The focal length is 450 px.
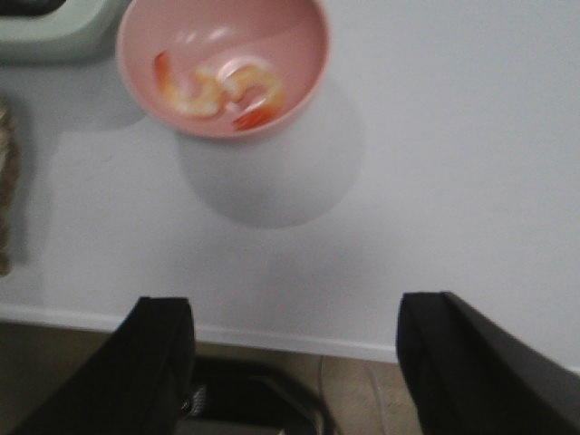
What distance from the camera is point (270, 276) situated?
0.30m

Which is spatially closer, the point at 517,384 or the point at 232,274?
the point at 517,384

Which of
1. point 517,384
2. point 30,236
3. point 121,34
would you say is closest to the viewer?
point 517,384

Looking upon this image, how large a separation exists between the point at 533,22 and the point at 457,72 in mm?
70

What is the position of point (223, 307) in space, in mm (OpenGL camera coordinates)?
(-43, -68, -300)

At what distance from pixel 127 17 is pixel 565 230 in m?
0.31

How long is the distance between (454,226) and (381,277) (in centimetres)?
6.0

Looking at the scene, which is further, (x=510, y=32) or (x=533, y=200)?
(x=510, y=32)

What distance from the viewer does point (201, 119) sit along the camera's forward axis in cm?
31.4

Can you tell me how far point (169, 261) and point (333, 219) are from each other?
0.12 meters

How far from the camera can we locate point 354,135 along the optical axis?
1.050ft

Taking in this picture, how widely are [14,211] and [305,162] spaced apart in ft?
0.70

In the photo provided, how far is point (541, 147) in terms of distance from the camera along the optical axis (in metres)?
0.31

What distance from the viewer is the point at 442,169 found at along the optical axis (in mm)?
309

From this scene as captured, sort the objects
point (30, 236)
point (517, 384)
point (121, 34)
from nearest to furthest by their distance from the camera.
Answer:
point (517, 384), point (121, 34), point (30, 236)

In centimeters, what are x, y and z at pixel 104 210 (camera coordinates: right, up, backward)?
(-13.1, -0.3, -32.2)

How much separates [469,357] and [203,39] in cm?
29.8

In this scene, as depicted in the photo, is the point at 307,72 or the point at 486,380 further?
the point at 307,72

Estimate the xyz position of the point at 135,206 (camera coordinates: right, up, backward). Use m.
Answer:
(-0.109, 0.001, -0.321)

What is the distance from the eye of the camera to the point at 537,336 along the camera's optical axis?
279mm

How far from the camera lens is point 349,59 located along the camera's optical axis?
334mm

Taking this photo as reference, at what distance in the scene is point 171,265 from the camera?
12.18 inches

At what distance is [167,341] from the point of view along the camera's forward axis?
9.6cm
